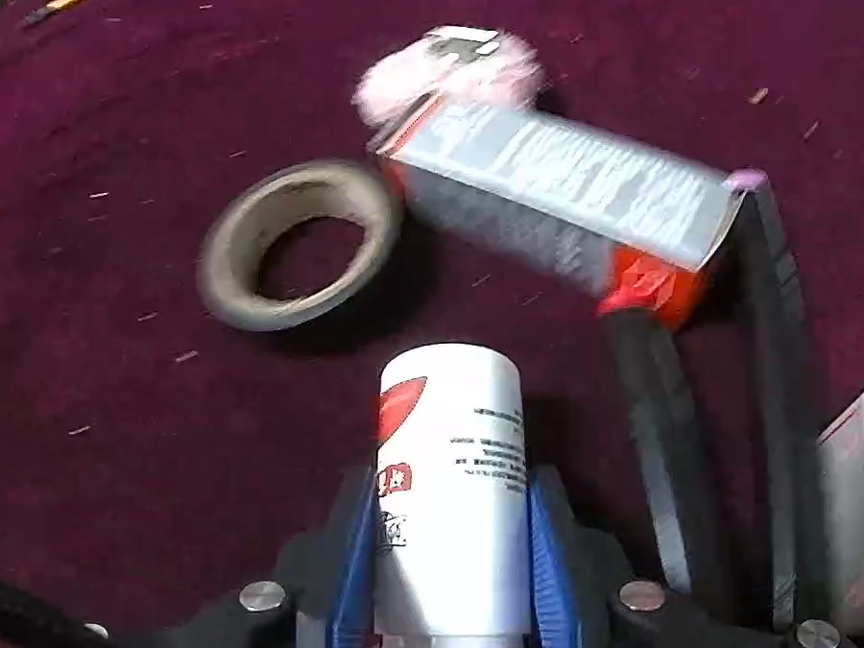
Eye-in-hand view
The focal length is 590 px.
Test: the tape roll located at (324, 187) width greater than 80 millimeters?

No

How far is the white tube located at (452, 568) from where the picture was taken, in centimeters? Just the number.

9.7

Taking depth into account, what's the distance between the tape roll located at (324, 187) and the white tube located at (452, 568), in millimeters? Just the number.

118

